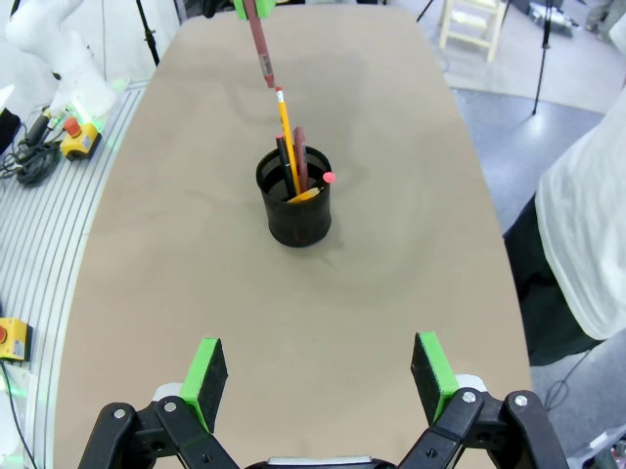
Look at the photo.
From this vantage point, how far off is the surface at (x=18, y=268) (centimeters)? 59.0 cm.
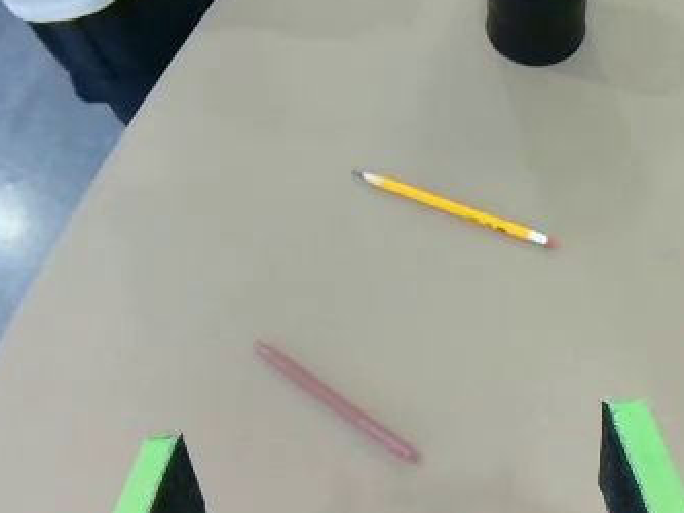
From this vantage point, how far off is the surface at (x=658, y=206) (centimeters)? 51.2 cm.
